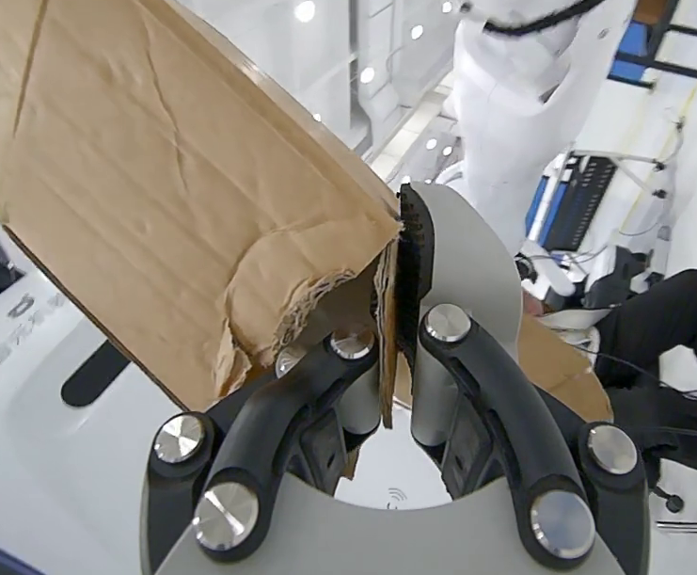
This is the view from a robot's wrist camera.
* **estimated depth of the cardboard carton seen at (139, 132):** 10.4cm
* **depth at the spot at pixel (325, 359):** 8.7cm
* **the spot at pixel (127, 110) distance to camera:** 10.4cm
